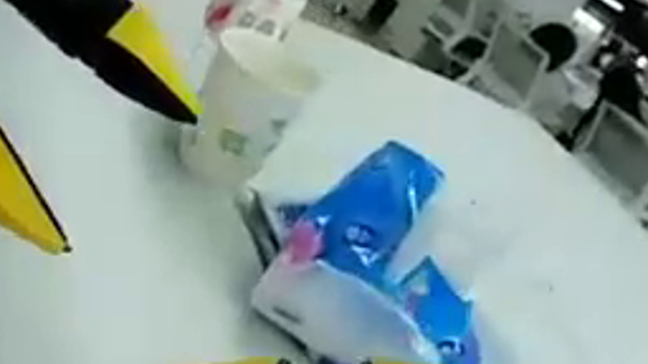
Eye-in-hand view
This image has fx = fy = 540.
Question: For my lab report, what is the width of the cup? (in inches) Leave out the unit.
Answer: 2.2

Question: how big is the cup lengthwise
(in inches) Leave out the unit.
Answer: 3.9

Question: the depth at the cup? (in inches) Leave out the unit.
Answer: 11.8

